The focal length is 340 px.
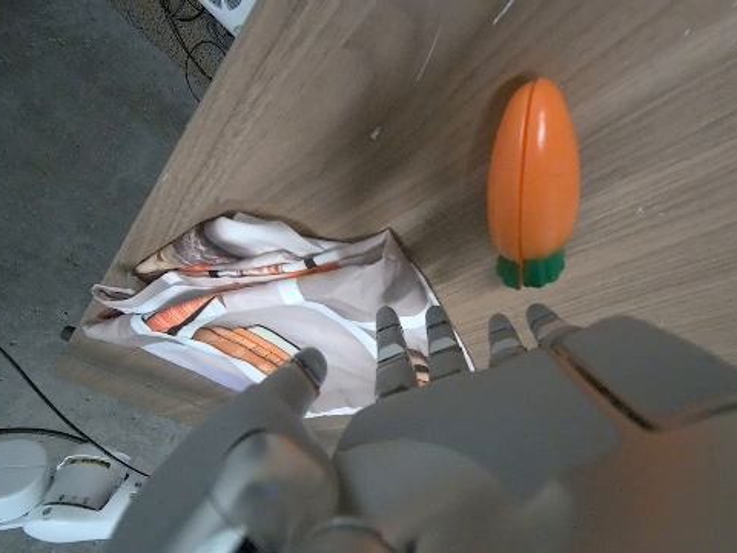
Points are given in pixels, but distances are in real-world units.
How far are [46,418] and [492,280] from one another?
0.927 meters

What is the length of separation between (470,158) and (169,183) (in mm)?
185

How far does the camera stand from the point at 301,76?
15.7cm

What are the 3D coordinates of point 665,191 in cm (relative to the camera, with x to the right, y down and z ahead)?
(14.3, -3.7, 15.5)

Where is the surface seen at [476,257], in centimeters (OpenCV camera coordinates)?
(7.0, -1.1, 21.5)

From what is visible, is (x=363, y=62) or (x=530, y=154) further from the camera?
(x=363, y=62)

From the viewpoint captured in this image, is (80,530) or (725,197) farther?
(80,530)

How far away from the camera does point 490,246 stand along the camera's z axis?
0.675 ft

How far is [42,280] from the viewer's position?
0.783m

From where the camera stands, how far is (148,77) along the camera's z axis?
1037 mm

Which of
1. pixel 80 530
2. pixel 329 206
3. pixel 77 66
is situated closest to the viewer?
pixel 329 206

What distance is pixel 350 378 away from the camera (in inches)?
15.28

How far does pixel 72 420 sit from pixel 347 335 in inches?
30.42

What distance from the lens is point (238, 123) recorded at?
183 mm

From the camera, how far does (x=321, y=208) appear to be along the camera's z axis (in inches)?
8.42

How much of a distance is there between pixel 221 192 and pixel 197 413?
64.7cm

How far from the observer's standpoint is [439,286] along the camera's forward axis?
246 millimetres

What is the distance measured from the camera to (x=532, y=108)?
12.1 centimetres

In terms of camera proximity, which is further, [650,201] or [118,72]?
[118,72]

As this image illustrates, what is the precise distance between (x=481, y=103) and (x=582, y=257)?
0.110 meters

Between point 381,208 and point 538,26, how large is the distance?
0.352ft

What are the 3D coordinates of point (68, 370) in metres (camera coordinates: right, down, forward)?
(-0.560, 0.164, 0.679)

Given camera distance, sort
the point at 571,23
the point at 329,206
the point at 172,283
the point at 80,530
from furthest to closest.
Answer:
the point at 80,530 → the point at 172,283 → the point at 329,206 → the point at 571,23
